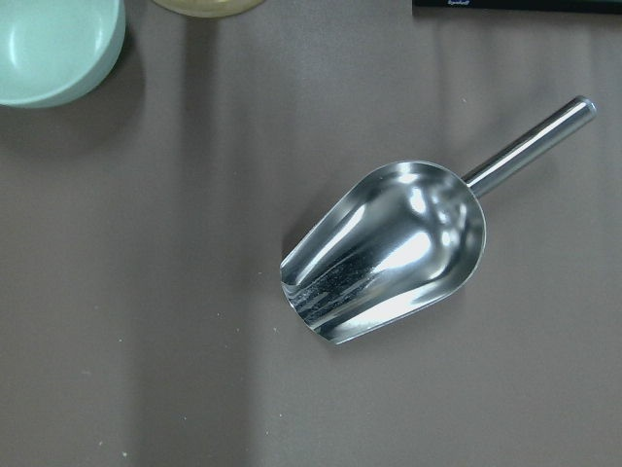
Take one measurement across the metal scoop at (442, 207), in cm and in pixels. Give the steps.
Physical size ≈ 8.0 cm
Edges: (421, 162), (474, 271)
Size in the image = √((474 − 421)² + (271 − 162)²) = 121 px
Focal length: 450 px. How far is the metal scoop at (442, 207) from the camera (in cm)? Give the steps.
Distance from the camera = focal length × physical size / size in the image = 450 × 8.0 / 121 = 29.8 cm
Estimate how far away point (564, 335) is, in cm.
33.5
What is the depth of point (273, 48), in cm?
34.4
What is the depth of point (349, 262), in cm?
32.0
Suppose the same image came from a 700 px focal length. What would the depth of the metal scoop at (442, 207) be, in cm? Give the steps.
Distance from the camera = focal length × physical size / size in the image = 700 × 8.0 / 121 = 46.3 cm
